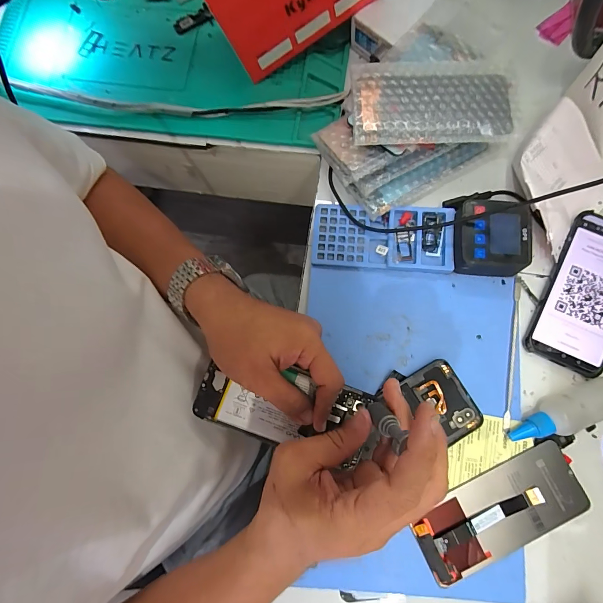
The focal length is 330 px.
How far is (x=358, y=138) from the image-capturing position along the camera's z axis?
1.167 feet

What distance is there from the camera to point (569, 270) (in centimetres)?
33.0

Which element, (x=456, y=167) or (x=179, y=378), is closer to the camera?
(x=179, y=378)

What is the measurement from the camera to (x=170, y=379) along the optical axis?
0.294 metres

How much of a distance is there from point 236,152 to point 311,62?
0.146m

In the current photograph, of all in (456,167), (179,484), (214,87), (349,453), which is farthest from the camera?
(214,87)

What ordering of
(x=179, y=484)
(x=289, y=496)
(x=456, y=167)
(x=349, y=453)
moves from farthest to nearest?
(x=456, y=167) > (x=179, y=484) > (x=349, y=453) > (x=289, y=496)

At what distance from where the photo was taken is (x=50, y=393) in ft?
0.665

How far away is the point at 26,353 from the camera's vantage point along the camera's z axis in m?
0.194

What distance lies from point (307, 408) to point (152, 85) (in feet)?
1.448

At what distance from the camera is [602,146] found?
360 mm

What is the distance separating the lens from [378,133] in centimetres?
34.6

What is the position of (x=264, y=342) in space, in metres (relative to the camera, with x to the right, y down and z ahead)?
(-0.028, 0.034, 0.261)

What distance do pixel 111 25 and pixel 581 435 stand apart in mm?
743

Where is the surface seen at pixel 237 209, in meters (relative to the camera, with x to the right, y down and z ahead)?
(-0.207, -0.298, 1.181)

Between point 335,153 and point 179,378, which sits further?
point 335,153

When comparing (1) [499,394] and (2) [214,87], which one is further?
(2) [214,87]

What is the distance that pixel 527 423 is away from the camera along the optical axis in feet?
0.956

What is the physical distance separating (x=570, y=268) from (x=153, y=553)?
48.5cm

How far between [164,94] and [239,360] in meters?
0.371

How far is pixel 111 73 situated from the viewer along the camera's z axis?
0.473 metres

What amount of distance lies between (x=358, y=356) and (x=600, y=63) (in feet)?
1.271

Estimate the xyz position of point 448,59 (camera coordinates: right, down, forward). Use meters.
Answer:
(0.158, -0.254, 0.368)
